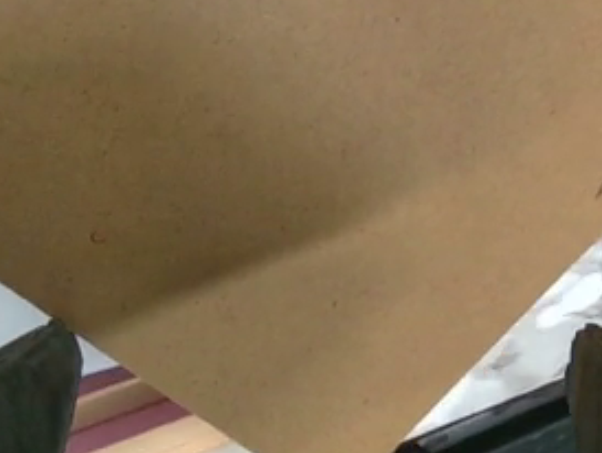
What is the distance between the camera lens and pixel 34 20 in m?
0.132

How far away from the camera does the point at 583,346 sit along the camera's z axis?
13.7 cm

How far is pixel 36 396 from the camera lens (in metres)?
0.130

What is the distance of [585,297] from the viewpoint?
0.274 metres

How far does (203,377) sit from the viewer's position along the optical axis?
0.591 feet

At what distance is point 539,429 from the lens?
309mm

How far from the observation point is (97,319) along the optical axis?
0.162 meters
